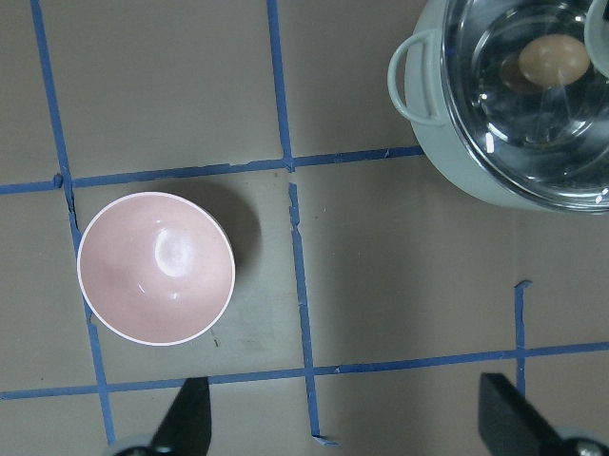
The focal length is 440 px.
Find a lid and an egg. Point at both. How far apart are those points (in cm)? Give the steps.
Lid: at (527, 95), depth: about 40.4 cm
Egg: at (553, 61), depth: about 36.7 cm
Gap across the image: about 1.8 cm
Depth gap = 40.4 - 36.7 = 3.7 cm
Straight-line distance = sqrt(gap across the image^2 + depth gap^2) = sqrt(1.8^2 + 3.7^2) = 4.1 cm
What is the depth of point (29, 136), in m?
0.464
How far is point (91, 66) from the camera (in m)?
0.452
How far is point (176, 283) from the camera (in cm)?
48.2
